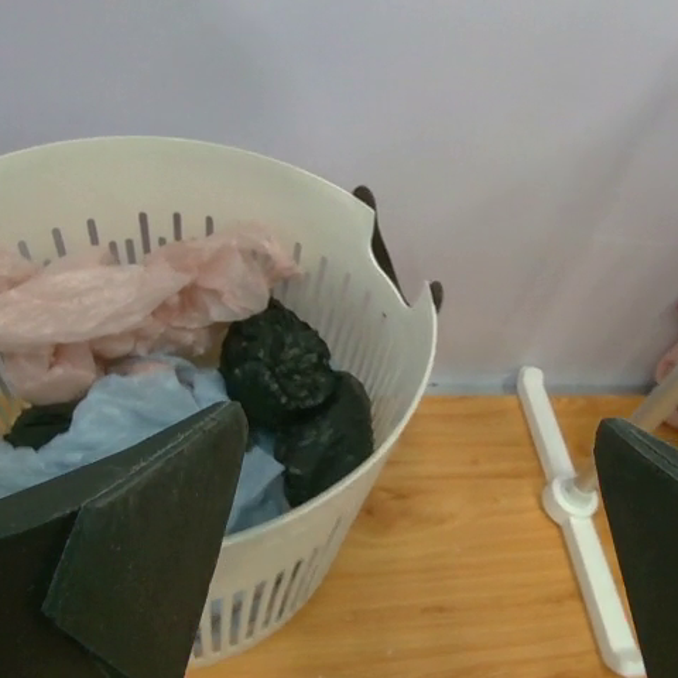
Prompt: How far apart are the fingertips and the basket at (129, 194) in cm? Round it.
Response: 44cm.

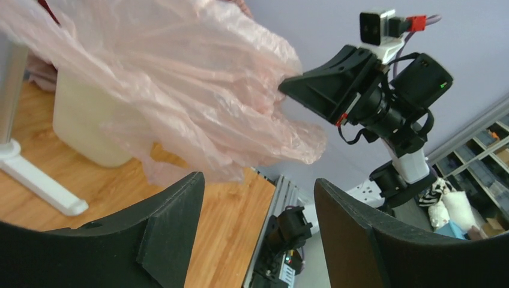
Prompt: How far apart are the fingertips and the bag at (182, 58) in cm? Round it.
Response: 16cm.

